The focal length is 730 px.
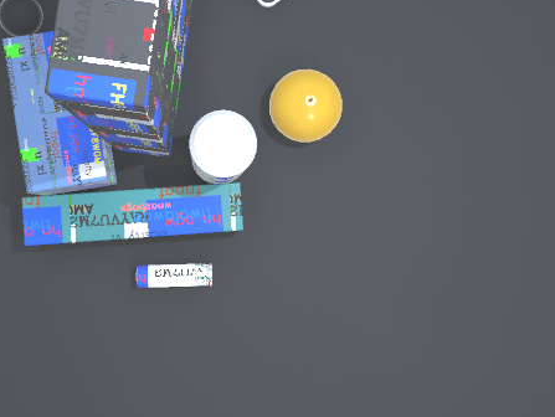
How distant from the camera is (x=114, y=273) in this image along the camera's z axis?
68.6cm

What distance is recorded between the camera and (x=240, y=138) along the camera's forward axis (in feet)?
1.855

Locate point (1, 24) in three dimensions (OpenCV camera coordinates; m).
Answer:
(-0.252, -0.169, 0.650)

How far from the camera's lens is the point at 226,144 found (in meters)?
0.564

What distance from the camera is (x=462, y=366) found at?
0.720m

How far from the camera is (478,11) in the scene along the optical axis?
2.381ft

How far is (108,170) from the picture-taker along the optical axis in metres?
0.634

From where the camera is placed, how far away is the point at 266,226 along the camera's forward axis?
701 millimetres

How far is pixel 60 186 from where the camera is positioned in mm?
608

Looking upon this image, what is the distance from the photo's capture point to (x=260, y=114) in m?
0.702
